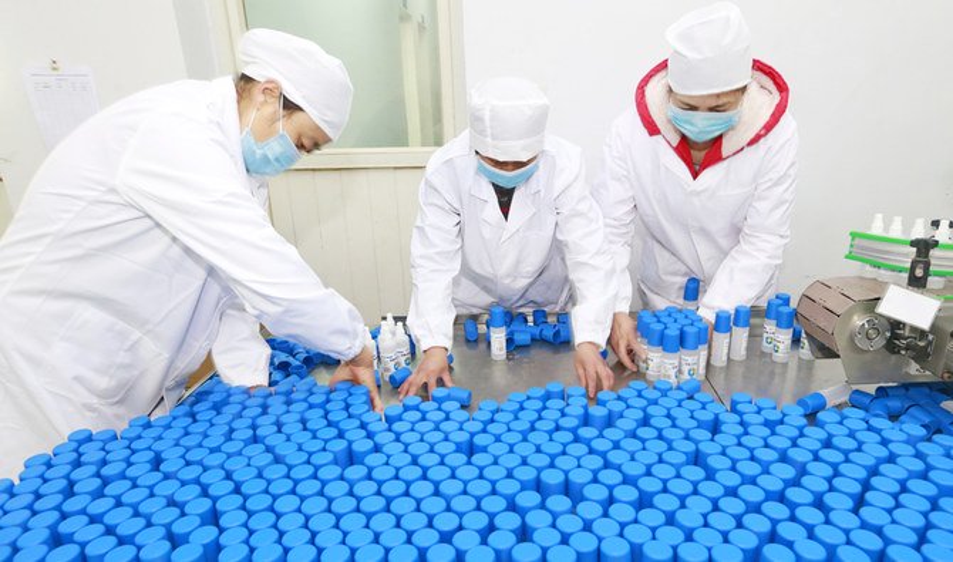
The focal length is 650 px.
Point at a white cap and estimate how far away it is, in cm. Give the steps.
Location: (300, 76)
Edge pixels: (245, 33), (349, 113)
Size in the image = sqrt((349 - 245)^2 + (113 - 33)^2) = 131 px
Physical size: about 24.0 cm
Distance = focal length * physical size / size in the image = 650 * 24.0 / 131 = 119.1 cm
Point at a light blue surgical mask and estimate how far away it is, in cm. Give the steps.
Location: (269, 150)
Edge pixels: (261, 174), (283, 97)
Size in the image = sqrt((283 - 261)^2 + (174 - 97)^2) = 80 px
Physical size: about 15.3 cm
Distance = focal length * physical size / size in the image = 650 * 15.3 / 80 = 124.3 cm
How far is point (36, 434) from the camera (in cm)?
124.0
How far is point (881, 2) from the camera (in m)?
2.161
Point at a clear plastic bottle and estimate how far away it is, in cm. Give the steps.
Location: (653, 350)
Edge pixels: (652, 380), (656, 322)
Size in the image = sqrt((656 - 652)^2 + (380 - 322)^2) = 58 px
Physical size: about 11.6 cm
Distance = focal length * physical size / size in the image = 650 * 11.6 / 58 = 130.0 cm
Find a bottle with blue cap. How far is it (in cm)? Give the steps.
Location: (643, 335)
Edge pixels: (642, 372), (645, 310)
Size in the image = sqrt((645 - 642)^2 + (372 - 310)^2) = 62 px
Physical size: about 12.8 cm
Distance = focal length * physical size / size in the image = 650 * 12.8 / 62 = 134.2 cm
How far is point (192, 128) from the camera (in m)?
1.114
